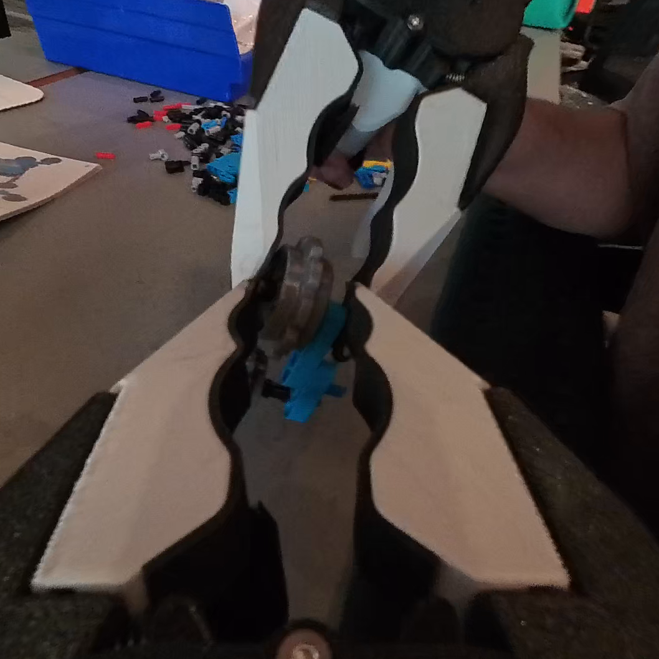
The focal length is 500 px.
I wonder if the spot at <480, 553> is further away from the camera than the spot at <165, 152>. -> no
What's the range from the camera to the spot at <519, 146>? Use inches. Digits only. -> 13.0
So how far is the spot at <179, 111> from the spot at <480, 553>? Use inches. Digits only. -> 22.4
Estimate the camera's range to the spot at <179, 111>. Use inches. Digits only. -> 21.1
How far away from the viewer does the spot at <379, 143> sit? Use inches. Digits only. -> 9.4
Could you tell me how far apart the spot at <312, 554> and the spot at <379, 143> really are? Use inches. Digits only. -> 7.3
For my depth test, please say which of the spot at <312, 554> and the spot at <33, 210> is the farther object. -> spot at <33, 210>
